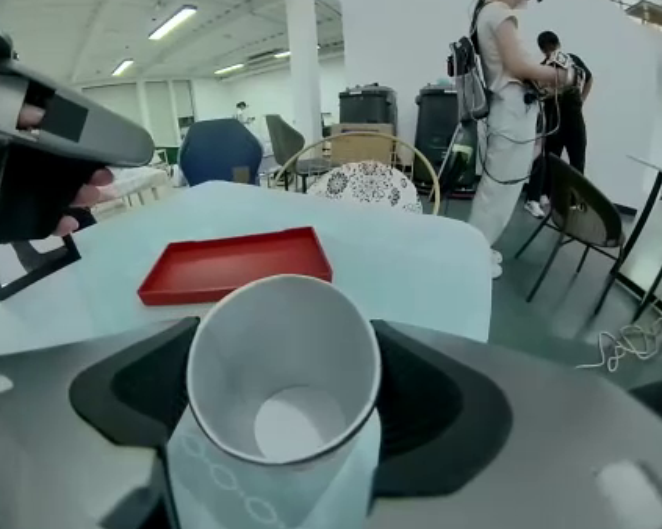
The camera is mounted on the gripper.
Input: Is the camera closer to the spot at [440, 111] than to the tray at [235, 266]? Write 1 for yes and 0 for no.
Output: 0
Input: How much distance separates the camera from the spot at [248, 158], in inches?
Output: 40.7 in
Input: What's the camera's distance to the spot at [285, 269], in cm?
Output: 24.9 cm
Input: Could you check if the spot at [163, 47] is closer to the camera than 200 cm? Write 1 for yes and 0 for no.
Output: 0
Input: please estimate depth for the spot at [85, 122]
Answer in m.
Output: 0.064 m
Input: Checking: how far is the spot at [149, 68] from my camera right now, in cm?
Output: 277.1 cm
